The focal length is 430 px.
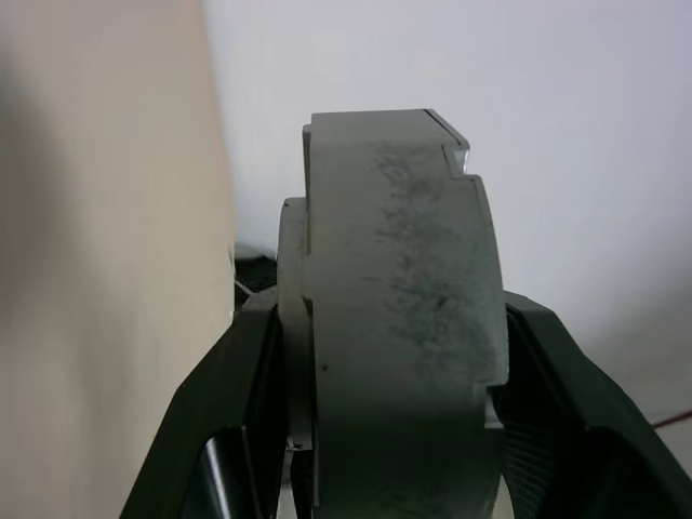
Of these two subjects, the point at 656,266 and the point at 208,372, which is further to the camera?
the point at 656,266

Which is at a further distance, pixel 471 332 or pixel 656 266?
pixel 656 266

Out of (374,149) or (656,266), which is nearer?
(374,149)

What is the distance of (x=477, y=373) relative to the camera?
2.48 inches

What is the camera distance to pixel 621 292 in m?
0.90

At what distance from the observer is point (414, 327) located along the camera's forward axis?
0.06m

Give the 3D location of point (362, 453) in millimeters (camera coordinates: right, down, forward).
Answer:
(3, 29, 64)

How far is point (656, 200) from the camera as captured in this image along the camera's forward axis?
31.41 inches

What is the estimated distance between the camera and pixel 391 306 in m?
0.06

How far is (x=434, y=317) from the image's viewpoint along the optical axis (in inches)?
2.52

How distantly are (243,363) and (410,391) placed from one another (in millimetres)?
26

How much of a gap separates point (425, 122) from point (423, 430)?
0.06 metres

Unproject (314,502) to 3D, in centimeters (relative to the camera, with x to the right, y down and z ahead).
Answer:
(-0.5, 3.9, 6.9)

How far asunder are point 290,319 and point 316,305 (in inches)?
0.46

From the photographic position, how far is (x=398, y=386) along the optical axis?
0.203ft

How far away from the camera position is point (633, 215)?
31.99 inches

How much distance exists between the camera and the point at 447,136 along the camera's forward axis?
0.274 feet

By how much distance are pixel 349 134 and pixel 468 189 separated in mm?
27

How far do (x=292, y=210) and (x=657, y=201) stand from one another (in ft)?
3.07

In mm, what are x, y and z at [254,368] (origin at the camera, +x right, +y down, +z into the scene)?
(-14, 16, 65)
